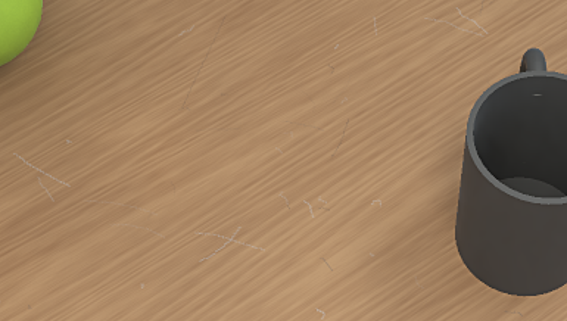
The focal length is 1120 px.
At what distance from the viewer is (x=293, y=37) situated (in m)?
0.668

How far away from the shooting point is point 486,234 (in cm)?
53.3

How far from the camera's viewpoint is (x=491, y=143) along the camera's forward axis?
1.844ft

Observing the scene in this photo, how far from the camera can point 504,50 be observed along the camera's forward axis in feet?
2.136

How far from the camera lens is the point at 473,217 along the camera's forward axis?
535 mm

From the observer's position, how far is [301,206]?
60.9cm

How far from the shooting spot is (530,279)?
1.815ft
